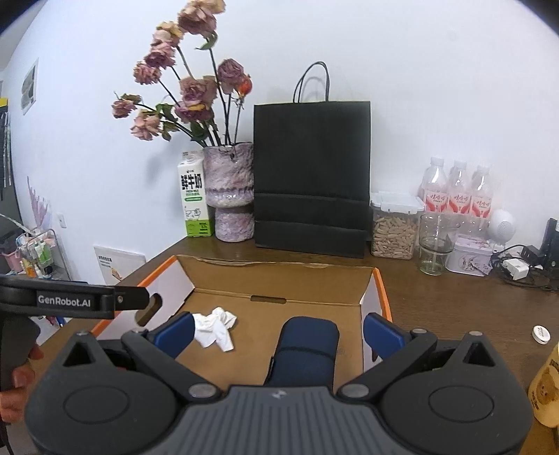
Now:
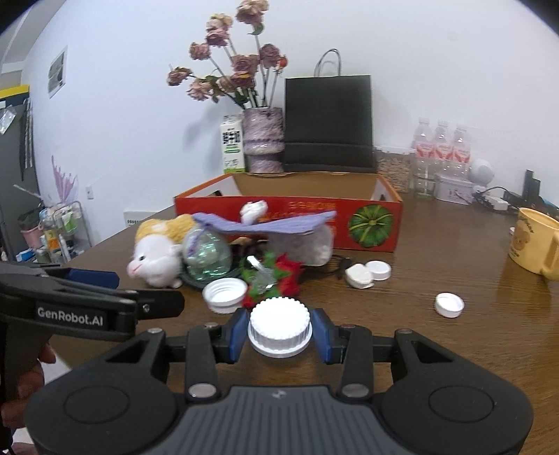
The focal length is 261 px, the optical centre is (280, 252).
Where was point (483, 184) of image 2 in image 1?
[502, 242]
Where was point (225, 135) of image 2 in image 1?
[184, 178]
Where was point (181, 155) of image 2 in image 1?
[144, 192]
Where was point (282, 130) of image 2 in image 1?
[251, 174]
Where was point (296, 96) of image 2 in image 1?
[268, 129]
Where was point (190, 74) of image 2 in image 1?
[140, 102]
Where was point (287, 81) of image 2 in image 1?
[256, 108]
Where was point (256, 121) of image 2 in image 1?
[218, 165]
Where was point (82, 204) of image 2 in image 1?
[56, 232]
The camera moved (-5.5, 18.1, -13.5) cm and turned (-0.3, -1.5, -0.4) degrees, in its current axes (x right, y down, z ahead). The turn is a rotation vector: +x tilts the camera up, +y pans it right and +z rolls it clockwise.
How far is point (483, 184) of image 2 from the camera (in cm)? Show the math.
Same point in image 1: (502, 242)
Lens distortion: too large to triangulate
Depth by eye ≈ 57.8 cm
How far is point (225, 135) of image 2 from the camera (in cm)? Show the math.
Same point in image 1: (184, 178)
Lens distortion: too large to triangulate
Depth by eye ≈ 77.0 cm
